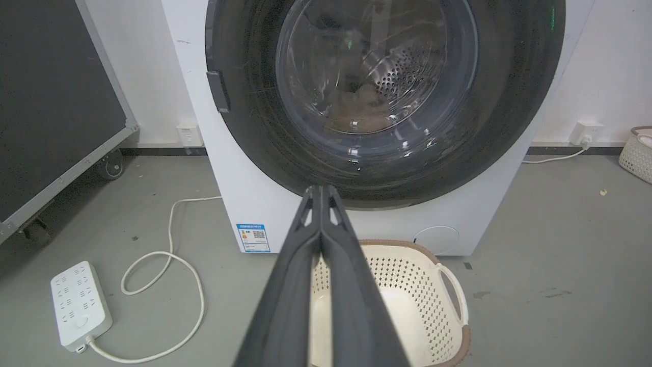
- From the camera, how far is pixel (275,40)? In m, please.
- About 0.370 metres.
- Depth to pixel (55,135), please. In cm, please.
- About 74.0 centimetres.
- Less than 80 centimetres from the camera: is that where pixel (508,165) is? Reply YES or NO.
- YES.
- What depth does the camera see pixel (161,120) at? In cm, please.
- About 106.9 centimetres.
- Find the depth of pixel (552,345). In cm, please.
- About 49.2 centimetres.
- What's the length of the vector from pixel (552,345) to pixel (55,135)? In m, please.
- About 1.436 metres.
